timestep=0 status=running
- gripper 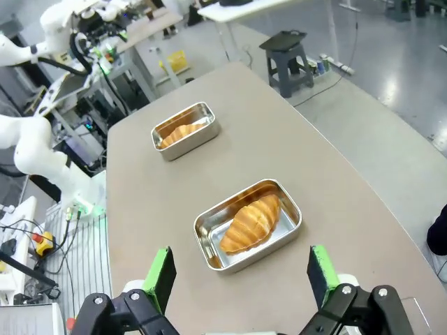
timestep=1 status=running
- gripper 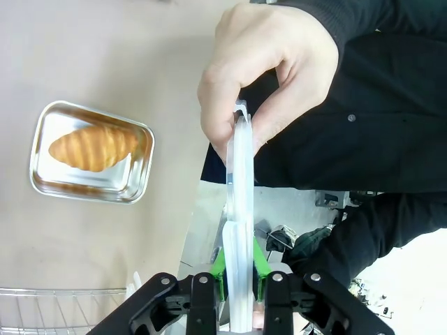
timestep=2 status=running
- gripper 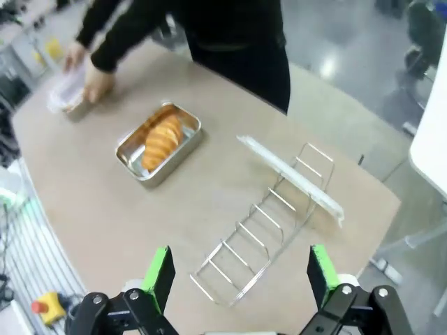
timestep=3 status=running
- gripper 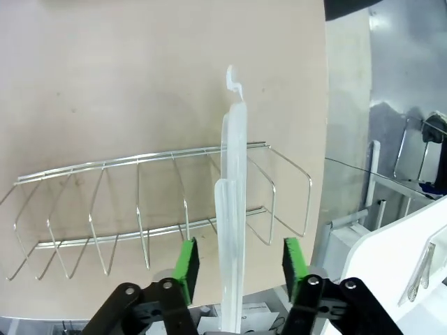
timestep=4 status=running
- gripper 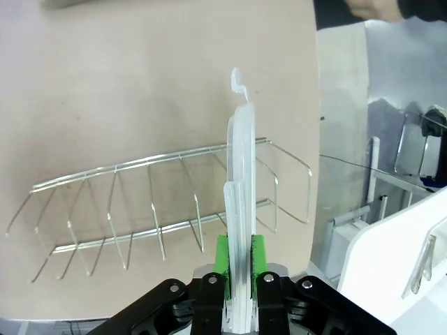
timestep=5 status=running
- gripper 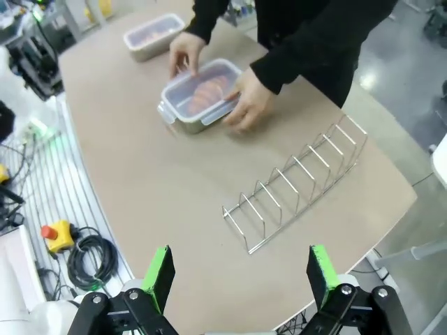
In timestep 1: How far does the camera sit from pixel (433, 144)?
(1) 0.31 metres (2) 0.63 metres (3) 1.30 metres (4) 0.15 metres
(1) 0.31 metres
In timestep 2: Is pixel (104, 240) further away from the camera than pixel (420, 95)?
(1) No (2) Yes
(1) No
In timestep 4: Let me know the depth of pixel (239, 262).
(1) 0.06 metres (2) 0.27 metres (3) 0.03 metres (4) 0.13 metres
(4) 0.13 metres
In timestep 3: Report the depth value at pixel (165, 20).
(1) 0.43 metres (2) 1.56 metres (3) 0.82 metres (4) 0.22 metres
(4) 0.22 metres
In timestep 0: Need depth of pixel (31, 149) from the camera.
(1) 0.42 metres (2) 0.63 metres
(2) 0.63 metres
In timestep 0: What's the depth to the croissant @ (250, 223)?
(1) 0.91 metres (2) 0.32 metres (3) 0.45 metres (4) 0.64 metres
(3) 0.45 metres
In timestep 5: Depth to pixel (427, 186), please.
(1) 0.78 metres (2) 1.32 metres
(2) 1.32 metres
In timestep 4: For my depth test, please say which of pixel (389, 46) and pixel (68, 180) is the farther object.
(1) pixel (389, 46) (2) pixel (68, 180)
(1) pixel (389, 46)
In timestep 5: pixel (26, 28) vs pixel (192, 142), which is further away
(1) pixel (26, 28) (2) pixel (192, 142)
(1) pixel (26, 28)
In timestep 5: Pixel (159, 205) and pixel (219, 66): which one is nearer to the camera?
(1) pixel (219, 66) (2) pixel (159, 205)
(2) pixel (159, 205)
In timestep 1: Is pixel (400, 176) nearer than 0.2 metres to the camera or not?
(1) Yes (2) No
(2) No
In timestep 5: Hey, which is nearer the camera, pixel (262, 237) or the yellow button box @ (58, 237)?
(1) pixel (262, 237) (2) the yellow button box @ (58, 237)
(1) pixel (262, 237)
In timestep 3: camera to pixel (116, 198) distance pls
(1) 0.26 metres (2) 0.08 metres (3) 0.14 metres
(1) 0.26 metres
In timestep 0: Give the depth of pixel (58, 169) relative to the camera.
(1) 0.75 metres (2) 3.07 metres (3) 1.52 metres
(1) 0.75 metres
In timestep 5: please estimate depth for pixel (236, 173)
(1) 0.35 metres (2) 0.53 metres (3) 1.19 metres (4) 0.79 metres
(2) 0.53 metres
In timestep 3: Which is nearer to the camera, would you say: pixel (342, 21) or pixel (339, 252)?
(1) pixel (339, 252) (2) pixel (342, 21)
(2) pixel (342, 21)
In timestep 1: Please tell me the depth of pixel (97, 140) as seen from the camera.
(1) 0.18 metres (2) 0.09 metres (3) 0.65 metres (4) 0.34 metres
(4) 0.34 metres
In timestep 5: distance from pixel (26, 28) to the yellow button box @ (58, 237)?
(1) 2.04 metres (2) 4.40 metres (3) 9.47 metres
(1) 2.04 metres
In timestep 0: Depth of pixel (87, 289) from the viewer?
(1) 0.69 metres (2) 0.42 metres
(1) 0.69 metres
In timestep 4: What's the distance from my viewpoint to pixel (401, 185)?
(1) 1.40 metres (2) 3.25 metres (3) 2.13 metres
(1) 1.40 metres
